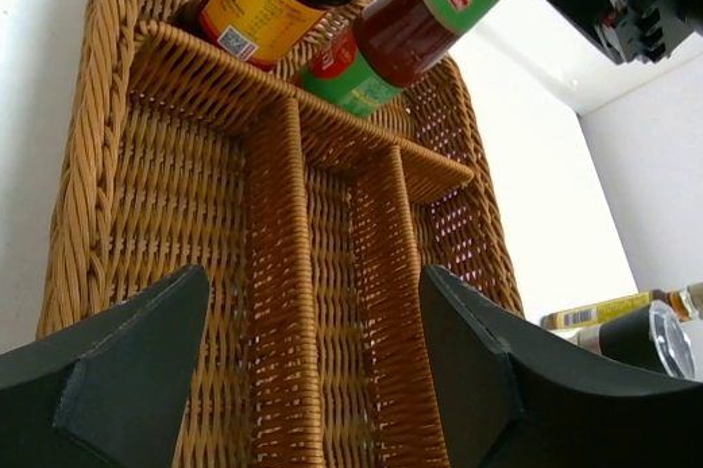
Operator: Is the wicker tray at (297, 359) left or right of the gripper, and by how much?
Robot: left 0.9 cm
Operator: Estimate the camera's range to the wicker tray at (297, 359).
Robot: 23.6 cm
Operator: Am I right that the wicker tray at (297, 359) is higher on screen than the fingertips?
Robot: no
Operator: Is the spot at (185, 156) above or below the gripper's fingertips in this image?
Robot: above
